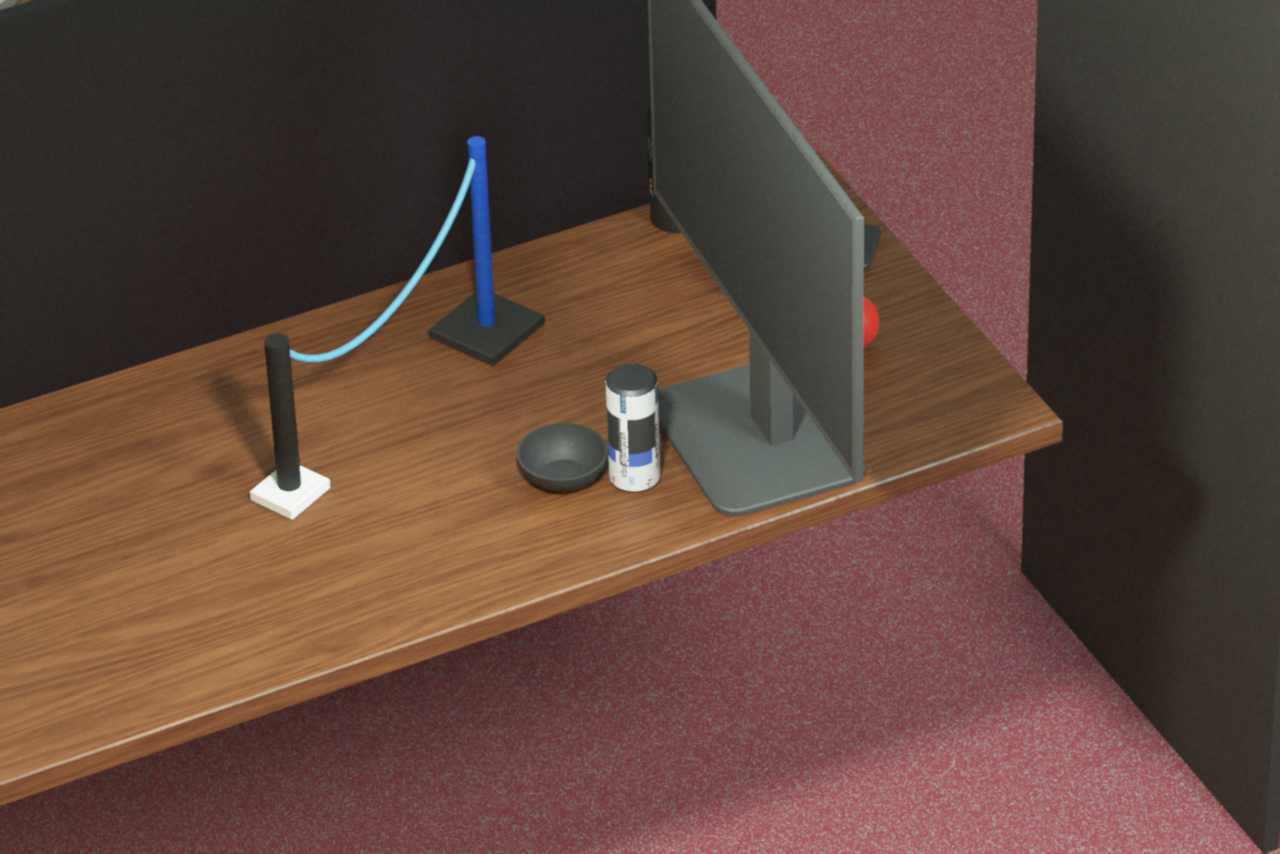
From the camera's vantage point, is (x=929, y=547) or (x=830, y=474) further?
(x=929, y=547)

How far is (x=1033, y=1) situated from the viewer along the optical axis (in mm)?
7229

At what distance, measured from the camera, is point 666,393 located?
210.36 inches

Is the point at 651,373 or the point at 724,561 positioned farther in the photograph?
the point at 724,561

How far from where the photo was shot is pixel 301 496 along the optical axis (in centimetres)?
521.9

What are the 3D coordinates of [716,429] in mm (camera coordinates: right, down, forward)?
(80, 3, 5294)

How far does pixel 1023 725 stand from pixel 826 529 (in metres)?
0.432

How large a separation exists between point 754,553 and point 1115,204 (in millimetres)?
827

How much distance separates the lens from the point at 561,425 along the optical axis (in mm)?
5269

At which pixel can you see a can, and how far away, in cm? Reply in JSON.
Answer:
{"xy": [633, 427], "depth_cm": 517.5}

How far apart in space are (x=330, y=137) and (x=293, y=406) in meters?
0.635

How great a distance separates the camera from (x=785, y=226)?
5009 millimetres

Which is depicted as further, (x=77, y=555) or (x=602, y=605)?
(x=602, y=605)

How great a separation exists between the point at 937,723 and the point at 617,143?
797 millimetres

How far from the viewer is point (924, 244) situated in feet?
22.280

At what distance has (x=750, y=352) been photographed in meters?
5.255

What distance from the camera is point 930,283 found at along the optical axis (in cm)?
549.5

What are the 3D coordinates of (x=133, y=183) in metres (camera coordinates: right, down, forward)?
(-0.563, -0.271, 5.630)
